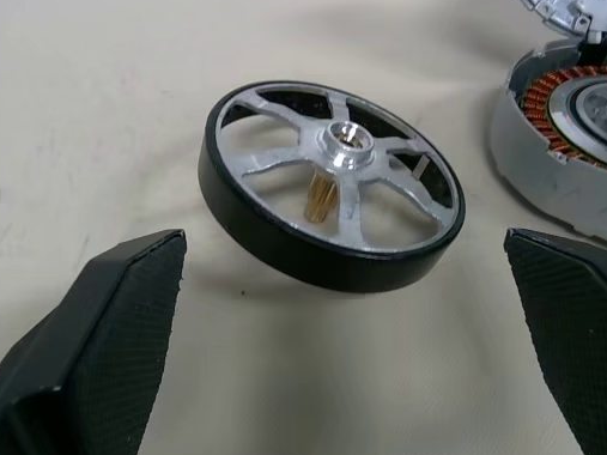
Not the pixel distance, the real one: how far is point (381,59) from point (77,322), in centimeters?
approximately 18.1 centimeters
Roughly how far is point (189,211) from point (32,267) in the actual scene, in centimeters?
approximately 4.4 centimeters
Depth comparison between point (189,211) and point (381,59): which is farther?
point (381,59)
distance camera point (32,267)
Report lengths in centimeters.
approximately 12.7 centimeters
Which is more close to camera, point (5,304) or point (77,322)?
point (77,322)
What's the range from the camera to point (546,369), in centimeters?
approximately 8.8 centimeters
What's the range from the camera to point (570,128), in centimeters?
approximately 16.2 centimeters
